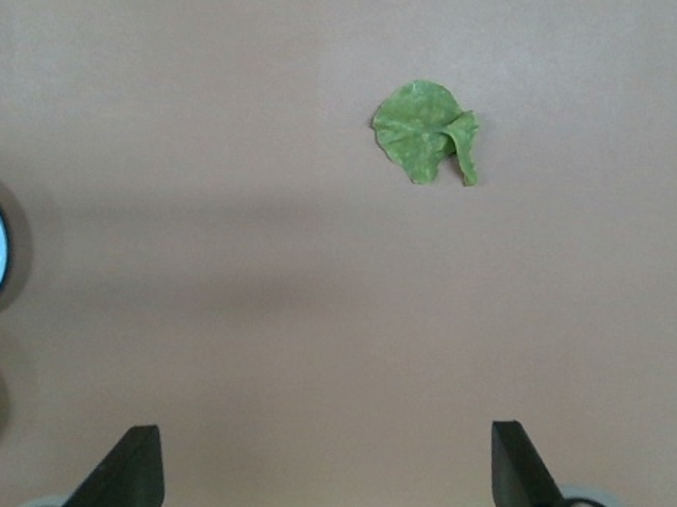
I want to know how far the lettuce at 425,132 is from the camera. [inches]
23.3 in
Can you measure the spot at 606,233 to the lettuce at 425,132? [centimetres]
23.3 cm
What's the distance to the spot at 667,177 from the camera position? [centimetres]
59.1 cm
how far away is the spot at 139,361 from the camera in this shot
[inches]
26.8 in
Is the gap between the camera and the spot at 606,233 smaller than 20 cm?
no
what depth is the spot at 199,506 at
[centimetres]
71.9 cm
